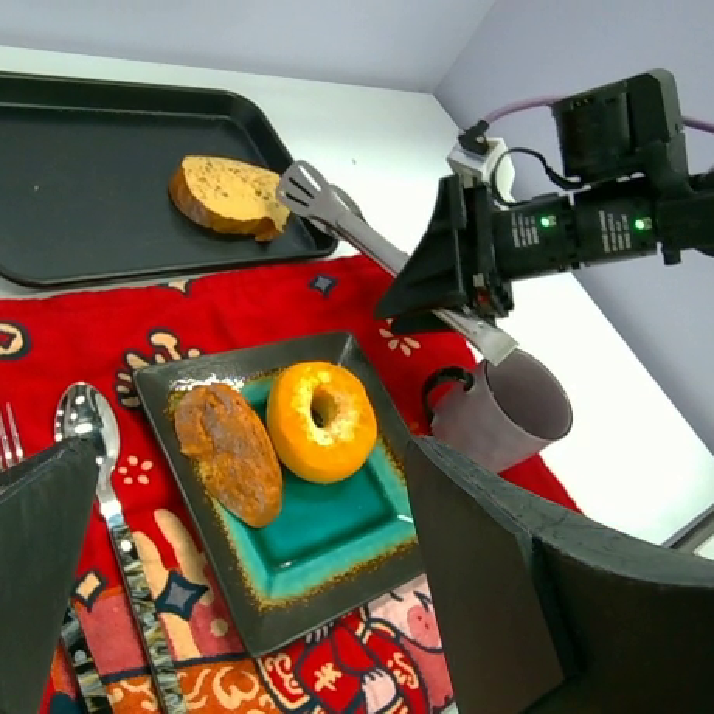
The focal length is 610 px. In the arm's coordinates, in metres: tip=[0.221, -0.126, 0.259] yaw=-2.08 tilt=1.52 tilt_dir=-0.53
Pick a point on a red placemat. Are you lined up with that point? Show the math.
Red placemat: at (368, 682)
Spot straight below the gripper: (86, 648)
Offset right in the picture ≈ 0.182 m
Offset up in the picture ≈ -0.005 m
Picture right, in the arm's axes = (cos(yaw), sin(yaw)) = (cos(-2.08), sin(-2.08)) = (-0.487, -0.873)
Picture up, in the arm's axes = (-sin(yaw), cos(yaw)) = (0.873, -0.487)
Move = offset right * picture right + offset up * picture up = 0.182 * (-0.487, -0.873) + (-0.005) * (0.873, -0.487) = (-0.093, -0.156) m
Target = tip + move = (0.221, -0.126) + (-0.093, -0.156) = (0.128, -0.282) m
Distance to move = sqrt((-0.093)^2 + (-0.156)^2) = 0.182 m
Lined up (within 0.02 m)? 0.182 >= 0.02, so no
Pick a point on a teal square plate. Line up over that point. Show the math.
Teal square plate: at (337, 550)
Spot straight below the gripper: (86, 648)
Offset right in the picture ≈ 0.160 m
Offset up in the picture ≈ 0.078 m
Picture right, in the arm's axes = (cos(yaw), sin(yaw)) = (cos(-2.08), sin(-2.08)) = (-0.487, -0.873)
Picture up, in the arm's axes = (-sin(yaw), cos(yaw)) = (0.873, -0.487)
Move = offset right * picture right + offset up * picture up = 0.160 * (-0.487, -0.873) + 0.078 * (0.873, -0.487) = (-0.010, -0.178) m
Target = tip + move = (0.221, -0.126) + (-0.010, -0.178) = (0.211, -0.304) m
Distance to move = sqrt((-0.010)^2 + (-0.178)^2) = 0.178 m
Lined up before the move (within 0.02 m)? 0.178 >= 0.02, so no
